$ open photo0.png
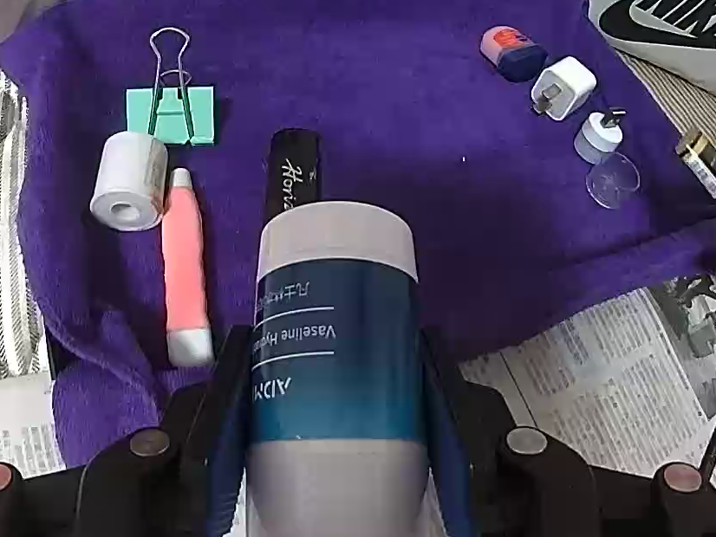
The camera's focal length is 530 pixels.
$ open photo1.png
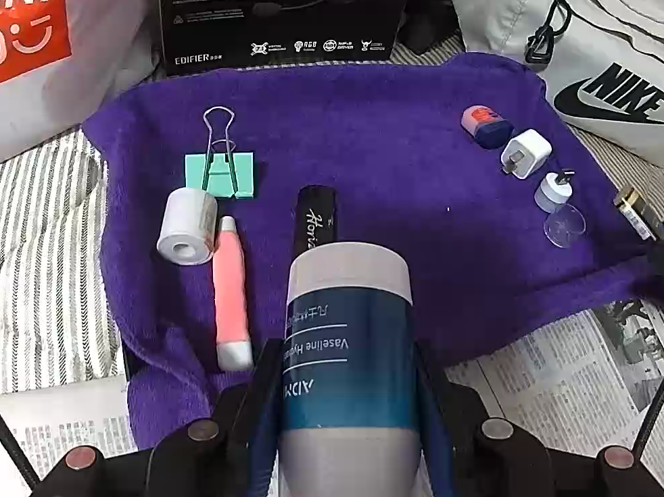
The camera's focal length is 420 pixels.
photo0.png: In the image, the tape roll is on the left.
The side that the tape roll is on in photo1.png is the left.
